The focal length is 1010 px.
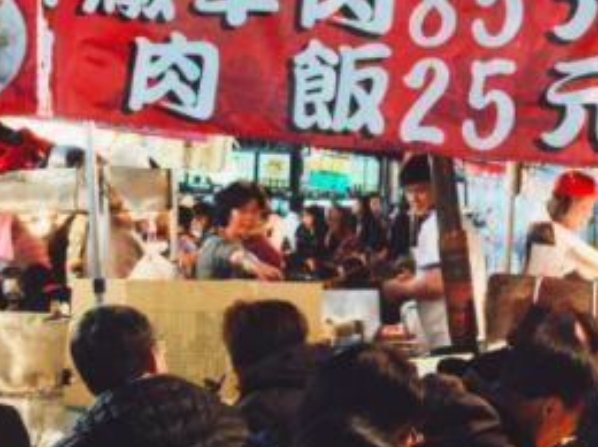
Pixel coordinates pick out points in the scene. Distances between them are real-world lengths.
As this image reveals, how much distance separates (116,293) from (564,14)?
2816 millimetres

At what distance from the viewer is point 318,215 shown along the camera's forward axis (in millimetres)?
20788

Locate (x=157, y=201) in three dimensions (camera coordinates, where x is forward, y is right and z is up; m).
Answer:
(7.16, -0.98, 0.15)

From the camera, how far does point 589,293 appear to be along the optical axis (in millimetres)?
5457

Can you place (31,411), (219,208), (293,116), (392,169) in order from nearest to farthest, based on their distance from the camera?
1. (293,116)
2. (31,411)
3. (219,208)
4. (392,169)

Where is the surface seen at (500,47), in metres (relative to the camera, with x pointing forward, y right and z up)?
(4.33, 0.88, 0.77)

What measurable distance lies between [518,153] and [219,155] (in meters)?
5.90

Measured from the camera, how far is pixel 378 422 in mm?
3766

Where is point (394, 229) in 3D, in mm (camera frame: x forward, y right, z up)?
(17504, 1673, -99)

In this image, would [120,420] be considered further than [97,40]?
No

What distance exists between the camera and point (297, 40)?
4.69m

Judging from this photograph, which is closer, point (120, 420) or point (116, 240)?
point (120, 420)

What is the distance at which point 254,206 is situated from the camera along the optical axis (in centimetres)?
804

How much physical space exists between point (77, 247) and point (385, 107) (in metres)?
4.87

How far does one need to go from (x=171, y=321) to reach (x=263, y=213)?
252cm

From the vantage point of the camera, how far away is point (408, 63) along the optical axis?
4.46 m

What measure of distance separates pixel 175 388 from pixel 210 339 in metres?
1.55

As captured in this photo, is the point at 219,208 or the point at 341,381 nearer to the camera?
the point at 341,381

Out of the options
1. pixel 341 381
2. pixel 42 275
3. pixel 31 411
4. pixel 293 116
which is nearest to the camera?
pixel 341 381

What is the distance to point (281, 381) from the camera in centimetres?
468

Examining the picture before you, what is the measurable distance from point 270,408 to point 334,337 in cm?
199

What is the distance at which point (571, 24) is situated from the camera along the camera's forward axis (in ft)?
13.8

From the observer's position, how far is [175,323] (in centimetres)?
567
